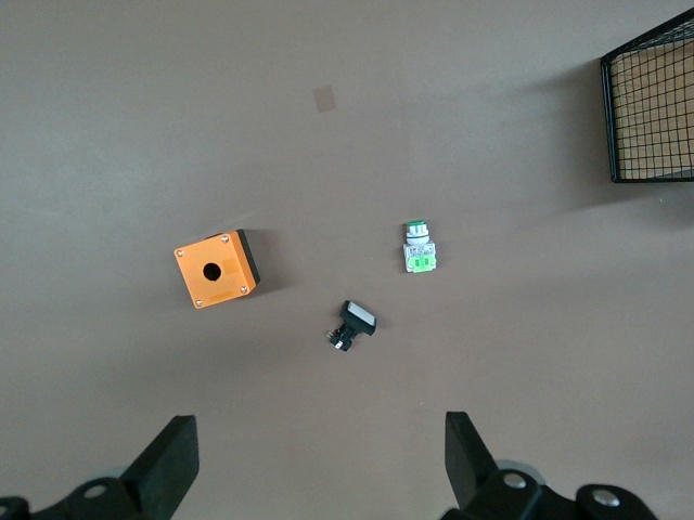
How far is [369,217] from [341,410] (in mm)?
276

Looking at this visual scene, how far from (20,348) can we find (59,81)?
0.363m

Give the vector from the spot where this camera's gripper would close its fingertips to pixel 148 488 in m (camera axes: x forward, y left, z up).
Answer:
(-0.050, 0.045, 0.001)

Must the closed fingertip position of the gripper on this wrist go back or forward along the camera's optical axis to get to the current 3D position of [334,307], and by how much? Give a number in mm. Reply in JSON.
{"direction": "forward", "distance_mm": 405}

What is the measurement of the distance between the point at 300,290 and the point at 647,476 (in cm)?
58.2

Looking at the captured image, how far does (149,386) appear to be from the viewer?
23.26 inches

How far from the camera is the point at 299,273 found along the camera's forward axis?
56.0 centimetres

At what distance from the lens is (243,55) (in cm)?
50.9

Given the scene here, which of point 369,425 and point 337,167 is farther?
point 369,425

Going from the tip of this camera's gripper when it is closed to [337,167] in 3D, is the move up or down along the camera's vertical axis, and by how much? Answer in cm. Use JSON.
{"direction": "up", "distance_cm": 18.6}

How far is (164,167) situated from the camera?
534 mm

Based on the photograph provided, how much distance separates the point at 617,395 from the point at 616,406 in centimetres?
1.7

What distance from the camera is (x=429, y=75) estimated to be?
514 mm

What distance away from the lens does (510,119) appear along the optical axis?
524mm

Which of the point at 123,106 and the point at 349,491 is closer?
the point at 123,106

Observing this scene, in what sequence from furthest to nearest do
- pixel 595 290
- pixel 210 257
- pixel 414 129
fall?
pixel 595 290, pixel 414 129, pixel 210 257

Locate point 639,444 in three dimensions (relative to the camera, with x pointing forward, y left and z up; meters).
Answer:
(0.609, -0.422, -0.264)

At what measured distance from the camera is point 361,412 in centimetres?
59.9

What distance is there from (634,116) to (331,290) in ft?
1.433

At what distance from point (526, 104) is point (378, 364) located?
0.389 m

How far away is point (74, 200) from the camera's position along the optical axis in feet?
1.777

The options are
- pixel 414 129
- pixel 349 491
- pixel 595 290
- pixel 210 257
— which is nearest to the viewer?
pixel 210 257

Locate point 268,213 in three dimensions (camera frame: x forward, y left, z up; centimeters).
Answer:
(54.5, 10.6, 6.6)

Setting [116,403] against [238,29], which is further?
[116,403]

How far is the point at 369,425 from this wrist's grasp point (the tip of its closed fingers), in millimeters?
471

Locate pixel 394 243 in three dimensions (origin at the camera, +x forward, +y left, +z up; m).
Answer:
(0.553, -0.057, 0.028)

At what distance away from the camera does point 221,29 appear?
504 millimetres
